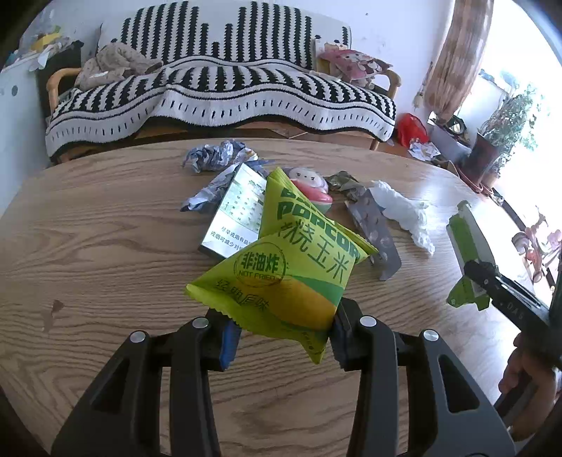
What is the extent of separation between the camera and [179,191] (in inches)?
9.30

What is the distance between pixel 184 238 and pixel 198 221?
0.084ft

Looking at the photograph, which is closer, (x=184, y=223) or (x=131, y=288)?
(x=131, y=288)

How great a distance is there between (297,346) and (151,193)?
22.9 centimetres

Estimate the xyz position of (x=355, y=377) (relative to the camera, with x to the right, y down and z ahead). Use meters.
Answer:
(0.058, 0.118, 0.135)

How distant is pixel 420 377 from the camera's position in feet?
0.17

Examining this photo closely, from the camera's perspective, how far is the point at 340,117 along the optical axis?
2.755 ft

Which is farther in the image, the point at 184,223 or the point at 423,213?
the point at 423,213

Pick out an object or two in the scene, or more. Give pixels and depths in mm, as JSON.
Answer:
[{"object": "popcorn bag", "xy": [292, 274], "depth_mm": 82}]

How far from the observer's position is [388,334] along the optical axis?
0.07 metres

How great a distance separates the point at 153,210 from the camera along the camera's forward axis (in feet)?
0.69

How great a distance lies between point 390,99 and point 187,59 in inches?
43.36

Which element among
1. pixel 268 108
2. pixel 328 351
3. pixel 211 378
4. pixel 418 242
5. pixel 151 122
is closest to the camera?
pixel 211 378

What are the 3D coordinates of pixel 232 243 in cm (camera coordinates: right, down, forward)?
(-4.0, 1.2, 17.2)

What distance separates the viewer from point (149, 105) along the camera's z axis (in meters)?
0.56

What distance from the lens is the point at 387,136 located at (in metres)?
0.98

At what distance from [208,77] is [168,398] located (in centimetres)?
86.5

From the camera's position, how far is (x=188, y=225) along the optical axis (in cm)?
20.7
